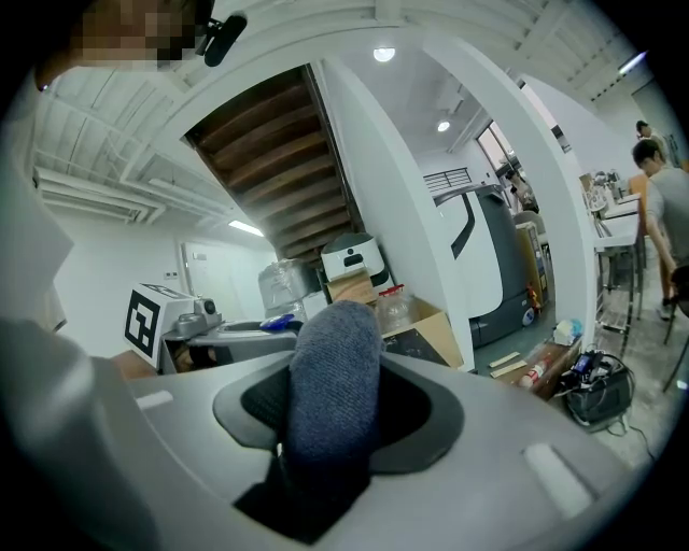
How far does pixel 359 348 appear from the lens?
0.07 meters

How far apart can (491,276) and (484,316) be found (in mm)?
257

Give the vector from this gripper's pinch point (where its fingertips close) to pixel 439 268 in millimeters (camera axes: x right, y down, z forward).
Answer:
(422, -66, 520)

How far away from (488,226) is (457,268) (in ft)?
1.73

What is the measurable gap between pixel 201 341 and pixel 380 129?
3.196ft

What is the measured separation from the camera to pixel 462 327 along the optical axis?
0.61 meters

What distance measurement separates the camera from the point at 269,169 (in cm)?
149.3

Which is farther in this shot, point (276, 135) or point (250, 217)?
point (250, 217)

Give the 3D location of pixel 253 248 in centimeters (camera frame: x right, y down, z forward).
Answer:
(-214.9, -57.7, 368.4)

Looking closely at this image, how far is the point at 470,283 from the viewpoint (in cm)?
82.9

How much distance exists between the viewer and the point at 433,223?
0.62 meters

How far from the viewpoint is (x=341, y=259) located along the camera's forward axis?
133.8 cm

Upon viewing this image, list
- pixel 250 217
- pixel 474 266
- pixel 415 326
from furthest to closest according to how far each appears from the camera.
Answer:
pixel 250 217 > pixel 474 266 > pixel 415 326

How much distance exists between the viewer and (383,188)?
938 mm

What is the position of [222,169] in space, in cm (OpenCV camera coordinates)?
(-126.5, -108.7, 133.2)

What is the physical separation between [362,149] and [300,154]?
77.6 centimetres

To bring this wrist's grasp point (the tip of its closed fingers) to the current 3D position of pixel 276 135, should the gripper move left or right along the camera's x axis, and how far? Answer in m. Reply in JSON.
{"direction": "left", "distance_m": 0.617}

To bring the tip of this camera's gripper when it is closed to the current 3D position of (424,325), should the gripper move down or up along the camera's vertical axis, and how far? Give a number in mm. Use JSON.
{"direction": "down", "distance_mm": 185}

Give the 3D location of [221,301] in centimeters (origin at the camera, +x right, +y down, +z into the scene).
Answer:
(-204.0, 51.5, 237.9)

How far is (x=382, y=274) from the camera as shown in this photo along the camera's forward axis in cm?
133.7

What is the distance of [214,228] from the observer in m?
2.52

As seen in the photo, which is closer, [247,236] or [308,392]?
[308,392]

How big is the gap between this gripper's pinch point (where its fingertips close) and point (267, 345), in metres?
0.06

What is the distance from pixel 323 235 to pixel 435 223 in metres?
2.00

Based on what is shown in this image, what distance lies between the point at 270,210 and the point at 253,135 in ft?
2.91

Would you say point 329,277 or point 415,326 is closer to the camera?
point 415,326

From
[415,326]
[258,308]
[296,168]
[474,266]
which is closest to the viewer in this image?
[415,326]
